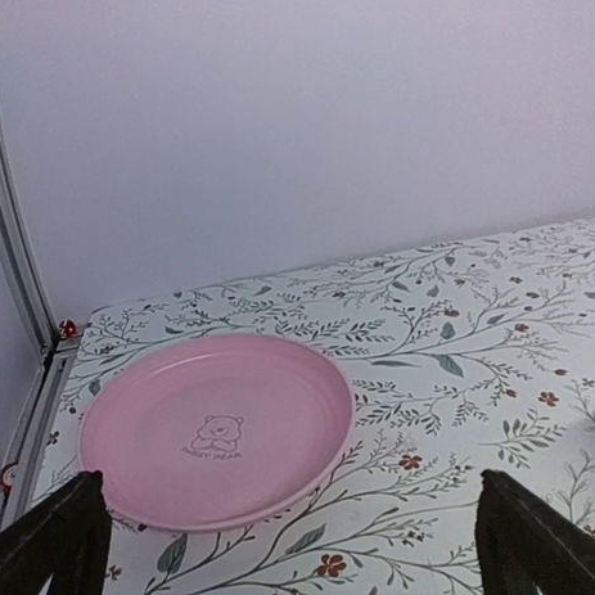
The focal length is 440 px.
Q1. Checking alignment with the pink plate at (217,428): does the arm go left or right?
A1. left

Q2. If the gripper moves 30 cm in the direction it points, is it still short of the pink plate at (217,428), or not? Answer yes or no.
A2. no

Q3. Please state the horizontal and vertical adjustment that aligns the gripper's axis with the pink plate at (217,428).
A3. 5.4 cm to the left, 14.2 cm down

